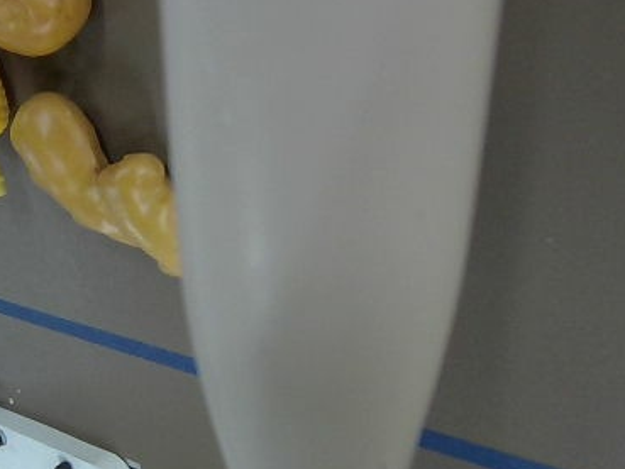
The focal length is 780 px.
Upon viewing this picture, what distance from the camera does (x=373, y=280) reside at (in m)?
0.16

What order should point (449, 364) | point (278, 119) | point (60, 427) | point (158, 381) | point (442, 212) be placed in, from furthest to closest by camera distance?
point (60, 427), point (158, 381), point (449, 364), point (442, 212), point (278, 119)

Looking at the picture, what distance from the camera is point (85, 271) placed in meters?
0.41

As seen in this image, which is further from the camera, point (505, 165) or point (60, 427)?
point (60, 427)

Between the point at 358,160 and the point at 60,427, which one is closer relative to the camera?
the point at 358,160

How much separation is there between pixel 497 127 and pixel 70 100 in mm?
192

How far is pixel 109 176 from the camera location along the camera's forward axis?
0.34 meters

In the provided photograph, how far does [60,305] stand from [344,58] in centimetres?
32.1

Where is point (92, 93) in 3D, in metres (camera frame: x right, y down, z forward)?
(-0.102, -0.065, 0.358)

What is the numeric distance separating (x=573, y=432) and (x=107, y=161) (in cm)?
23.0

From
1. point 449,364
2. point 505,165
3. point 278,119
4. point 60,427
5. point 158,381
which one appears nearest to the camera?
point 278,119

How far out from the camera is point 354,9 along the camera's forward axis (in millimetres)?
149

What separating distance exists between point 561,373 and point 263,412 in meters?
0.17

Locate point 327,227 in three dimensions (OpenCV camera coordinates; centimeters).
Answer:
(0.3, -0.1, 15.4)

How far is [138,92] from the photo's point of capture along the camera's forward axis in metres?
0.34

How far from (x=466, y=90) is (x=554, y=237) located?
0.11m

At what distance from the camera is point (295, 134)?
0.494 feet

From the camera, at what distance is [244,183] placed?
15.3cm

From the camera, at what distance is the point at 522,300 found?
11.58 inches

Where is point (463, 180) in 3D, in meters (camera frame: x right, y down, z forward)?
(0.035, -0.013, 0.188)

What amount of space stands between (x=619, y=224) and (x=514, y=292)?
45 mm

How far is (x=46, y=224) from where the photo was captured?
407 millimetres
